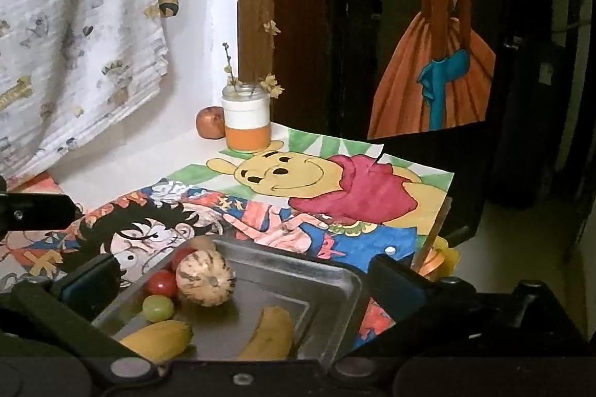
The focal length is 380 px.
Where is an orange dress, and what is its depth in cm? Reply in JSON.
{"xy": [437, 53], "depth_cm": 97.1}
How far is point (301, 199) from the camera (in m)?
0.512
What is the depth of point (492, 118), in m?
1.219
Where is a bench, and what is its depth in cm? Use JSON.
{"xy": [116, 171], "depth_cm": 60.6}
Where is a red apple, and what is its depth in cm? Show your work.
Pixel: (210, 121)
Endpoints: (208, 107), (211, 139)
Span in pixels = √((211 − 208)² + (139 − 107)²) = 32 px
Real span ≈ 6.2 cm
Depth = focal length × real span / span in pixels = 380 × 6.2 / 32 = 73.6 cm
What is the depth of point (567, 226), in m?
1.418
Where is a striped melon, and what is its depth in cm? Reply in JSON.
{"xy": [205, 279], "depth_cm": 32.4}
